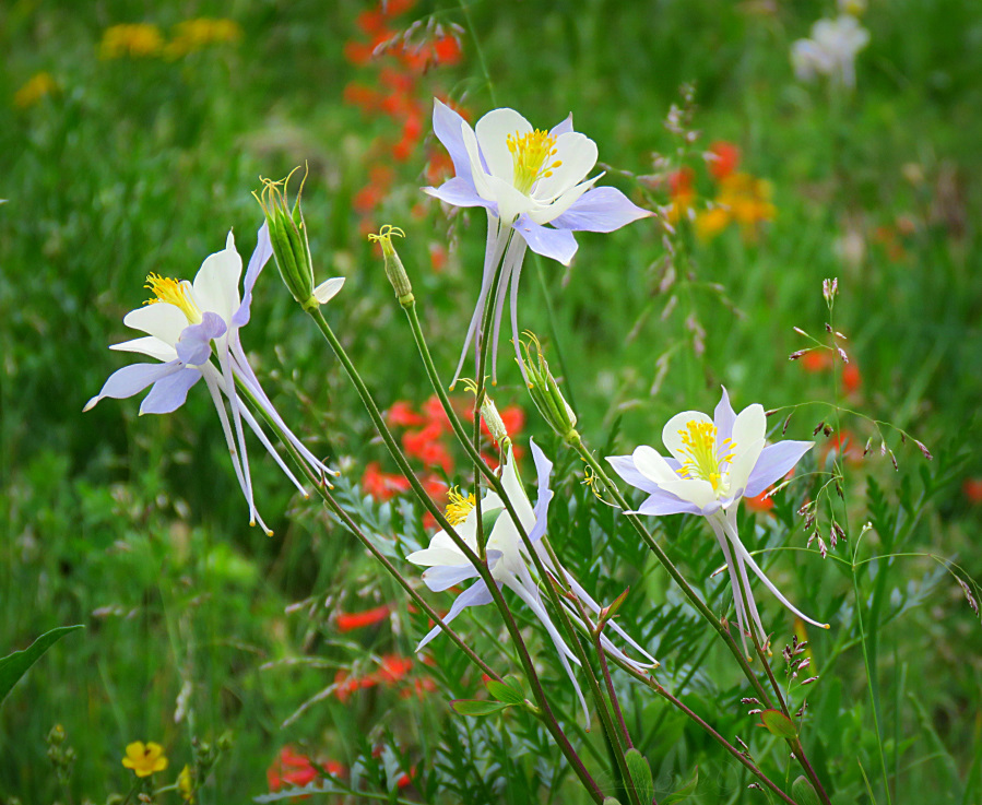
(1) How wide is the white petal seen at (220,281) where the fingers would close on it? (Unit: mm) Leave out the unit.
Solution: 13
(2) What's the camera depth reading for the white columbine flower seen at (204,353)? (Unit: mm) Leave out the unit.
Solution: 405
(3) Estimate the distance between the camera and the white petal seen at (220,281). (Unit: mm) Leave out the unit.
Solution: 415
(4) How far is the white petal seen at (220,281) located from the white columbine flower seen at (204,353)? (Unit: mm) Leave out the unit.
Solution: 25
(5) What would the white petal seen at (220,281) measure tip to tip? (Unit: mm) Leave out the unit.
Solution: 25
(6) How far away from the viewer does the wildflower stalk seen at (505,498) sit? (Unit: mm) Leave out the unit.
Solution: 388
